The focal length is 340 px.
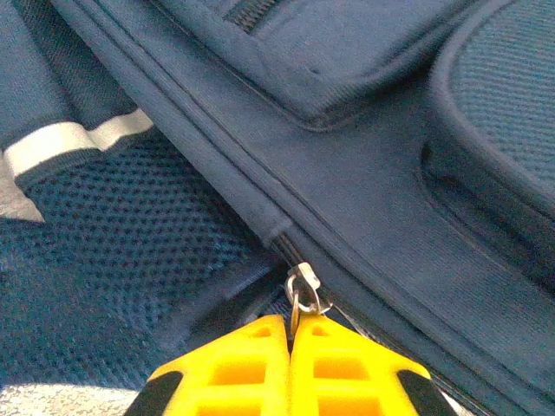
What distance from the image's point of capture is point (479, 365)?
98 millimetres

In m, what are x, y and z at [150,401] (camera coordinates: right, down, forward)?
(-0.021, 0.031, 0.055)

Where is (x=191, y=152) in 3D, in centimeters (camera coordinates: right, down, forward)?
(-3.0, -1.8, 11.1)

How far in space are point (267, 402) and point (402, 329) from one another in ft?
0.198

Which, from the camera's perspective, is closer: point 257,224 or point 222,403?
point 222,403

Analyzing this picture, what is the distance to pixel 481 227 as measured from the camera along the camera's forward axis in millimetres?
112

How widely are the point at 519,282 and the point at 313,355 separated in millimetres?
81

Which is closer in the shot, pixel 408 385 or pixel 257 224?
pixel 408 385

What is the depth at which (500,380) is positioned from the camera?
9.7cm

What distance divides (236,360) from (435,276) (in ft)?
0.221

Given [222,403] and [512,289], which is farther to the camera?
[512,289]

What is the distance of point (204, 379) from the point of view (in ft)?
0.202

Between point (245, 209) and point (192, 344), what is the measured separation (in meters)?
0.047

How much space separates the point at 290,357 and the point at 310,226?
0.044 m

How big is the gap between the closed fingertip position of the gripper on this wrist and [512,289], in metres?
0.074

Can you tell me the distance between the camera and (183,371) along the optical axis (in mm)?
63

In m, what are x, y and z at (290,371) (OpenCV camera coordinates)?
(0.002, 0.030, 0.063)

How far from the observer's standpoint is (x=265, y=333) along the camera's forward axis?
80 millimetres

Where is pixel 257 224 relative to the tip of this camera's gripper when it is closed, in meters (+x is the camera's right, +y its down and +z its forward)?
(-0.009, -0.030, 0.012)

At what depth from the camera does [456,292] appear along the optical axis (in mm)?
104

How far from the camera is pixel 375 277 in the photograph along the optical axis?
0.100 meters

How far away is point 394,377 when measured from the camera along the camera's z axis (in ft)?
0.198
